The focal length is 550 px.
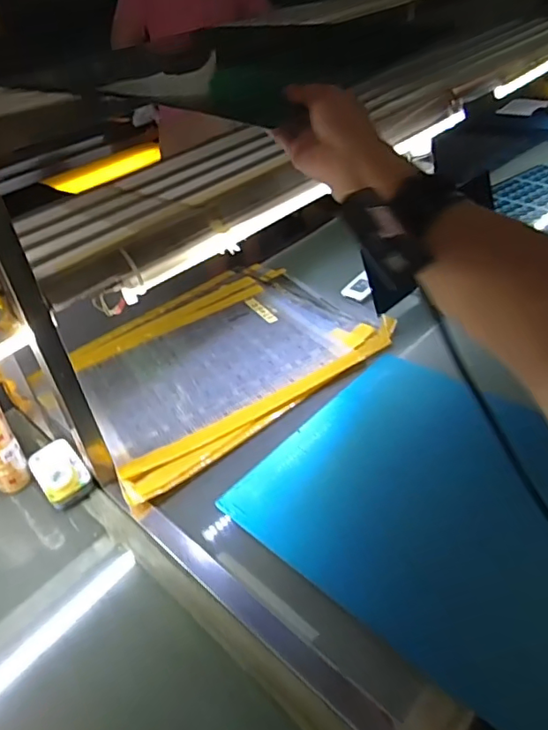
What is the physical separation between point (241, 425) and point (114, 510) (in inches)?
8.64

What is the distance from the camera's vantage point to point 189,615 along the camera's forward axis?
64.6cm

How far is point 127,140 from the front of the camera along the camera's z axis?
189.7 centimetres

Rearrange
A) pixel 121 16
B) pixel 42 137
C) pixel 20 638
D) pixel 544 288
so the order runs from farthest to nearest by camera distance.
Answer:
pixel 42 137 > pixel 121 16 > pixel 20 638 > pixel 544 288

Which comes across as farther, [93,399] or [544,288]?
[93,399]

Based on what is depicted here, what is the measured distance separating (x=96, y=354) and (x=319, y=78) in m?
0.917

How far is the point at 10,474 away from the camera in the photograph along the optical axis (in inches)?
30.51

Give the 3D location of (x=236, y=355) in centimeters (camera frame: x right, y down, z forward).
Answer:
(-7.1, -1.8, 100.6)

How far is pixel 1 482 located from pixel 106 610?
0.829ft

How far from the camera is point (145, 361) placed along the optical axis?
99.4 centimetres

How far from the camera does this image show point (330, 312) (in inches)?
42.55

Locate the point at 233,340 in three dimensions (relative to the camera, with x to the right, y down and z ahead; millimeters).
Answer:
(-79, -48, 1046)

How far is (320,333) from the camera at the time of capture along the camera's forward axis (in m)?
1.035

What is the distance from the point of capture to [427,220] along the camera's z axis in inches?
14.90

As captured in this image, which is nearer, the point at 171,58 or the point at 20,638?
the point at 20,638

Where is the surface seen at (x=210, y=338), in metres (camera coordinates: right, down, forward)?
(-0.124, -0.053, 1.055)

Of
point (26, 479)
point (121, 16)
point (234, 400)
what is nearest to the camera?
point (26, 479)

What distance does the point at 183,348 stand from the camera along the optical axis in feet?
3.365

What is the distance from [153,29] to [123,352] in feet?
3.768

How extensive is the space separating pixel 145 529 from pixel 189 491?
0.078m

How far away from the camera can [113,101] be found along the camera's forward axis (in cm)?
182.4

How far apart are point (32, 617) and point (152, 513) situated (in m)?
0.181

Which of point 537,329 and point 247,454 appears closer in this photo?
point 537,329
